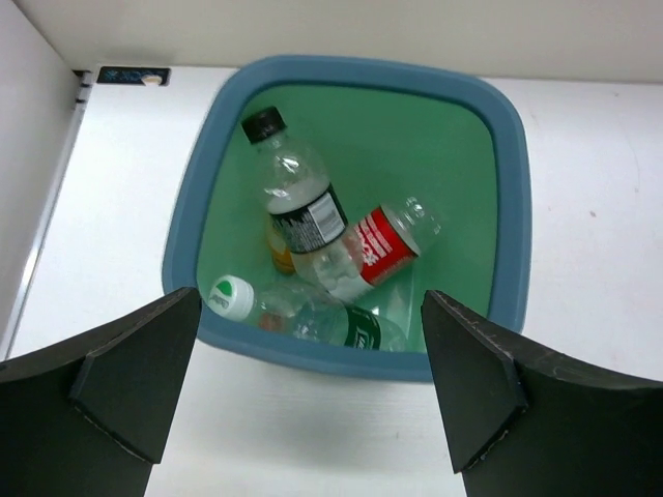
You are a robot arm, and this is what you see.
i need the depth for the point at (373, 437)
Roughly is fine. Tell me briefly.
About 432 mm from the camera.
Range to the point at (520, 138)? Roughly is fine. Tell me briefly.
I'd say 264 mm.
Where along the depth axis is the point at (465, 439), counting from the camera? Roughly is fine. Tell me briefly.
103 mm.
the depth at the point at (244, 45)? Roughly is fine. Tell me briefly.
Roughly 596 mm from the viewpoint.
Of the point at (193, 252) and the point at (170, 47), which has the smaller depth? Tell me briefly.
The point at (193, 252) is closer to the camera.
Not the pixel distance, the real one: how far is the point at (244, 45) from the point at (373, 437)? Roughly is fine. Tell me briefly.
That's roughly 556 mm.
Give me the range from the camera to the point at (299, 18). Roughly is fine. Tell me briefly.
550 mm from the camera.
